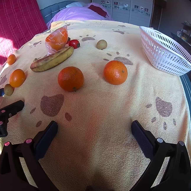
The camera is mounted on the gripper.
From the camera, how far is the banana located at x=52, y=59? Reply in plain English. The depth is 16.2 centimeters.
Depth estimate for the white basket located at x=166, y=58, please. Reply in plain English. That's 12.6 centimeters.
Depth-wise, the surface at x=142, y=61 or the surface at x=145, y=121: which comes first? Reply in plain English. Closer: the surface at x=145, y=121
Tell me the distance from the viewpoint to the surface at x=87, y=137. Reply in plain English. Looks like 9.8 centimeters.
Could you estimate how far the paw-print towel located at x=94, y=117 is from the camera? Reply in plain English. The depth is 11.3 centimeters.
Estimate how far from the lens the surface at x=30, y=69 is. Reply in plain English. Maybe 17.9 centimeters.
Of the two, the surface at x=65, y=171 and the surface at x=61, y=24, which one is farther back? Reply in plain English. the surface at x=61, y=24
